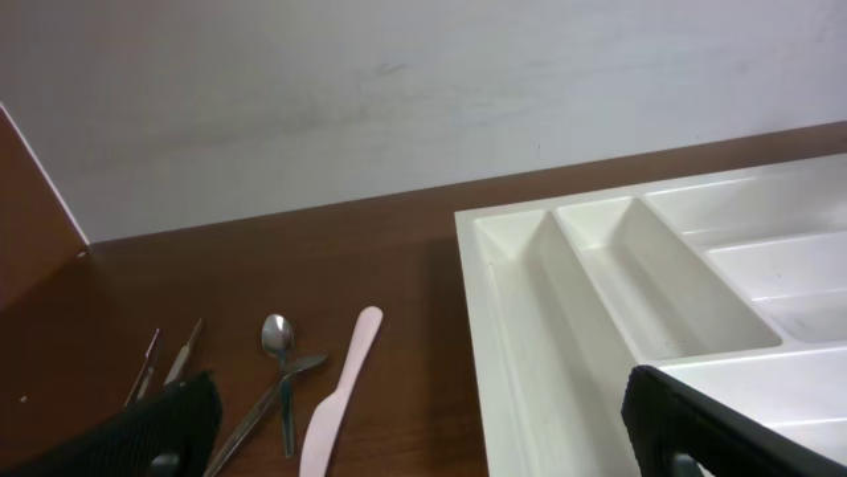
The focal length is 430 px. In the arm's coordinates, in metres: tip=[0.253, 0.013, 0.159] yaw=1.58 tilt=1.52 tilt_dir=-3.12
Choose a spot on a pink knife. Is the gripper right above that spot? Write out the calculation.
Pink knife: pixel (322, 431)
Where the gripper would land: below the image
Error right in the image ≈ -0.101 m
Error up in the image ≈ 0.126 m
Image right, in the arm's axes = (cos(yaw), sin(yaw)) = (cos(1.58), sin(1.58)) = (-0.009, 1.000)
Image up, in the arm's axes = (-sin(yaw), cos(yaw)) = (-1.000, -0.009)
Move = error right * image right + error up * image up = -0.101 * (-0.009, 1.000) + 0.126 * (-1.000, -0.009) = (-0.125, -0.102) m
Target = tip + move = (0.253, 0.013) + (-0.125, -0.102) = (0.128, -0.089) m
Length of the move = sqrt((-0.125)^2 + (-0.102)^2) = 0.161 m
Lined up (within 0.02 m)? 0.161 >= 0.02, so no
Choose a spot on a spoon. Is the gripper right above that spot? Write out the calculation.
Spoon: pixel (278, 333)
Where the gripper would land: below the image
Error right in the image ≈ -0.154 m
Error up in the image ≈ 0.214 m
Image right, in the arm's axes = (cos(yaw), sin(yaw)) = (cos(1.58), sin(1.58)) = (-0.009, 1.000)
Image up, in the arm's axes = (-sin(yaw), cos(yaw)) = (-1.000, -0.009)
Move = error right * image right + error up * image up = -0.154 * (-0.009, 1.000) + 0.214 * (-1.000, -0.009) = (-0.213, -0.156) m
Target = tip + move = (0.253, 0.013) + (-0.213, -0.156) = (0.040, -0.143) m
Length of the move = sqrt((-0.213)^2 + (-0.156)^2) = 0.264 m
Lined up (within 0.02 m)? 0.264 >= 0.02, so no
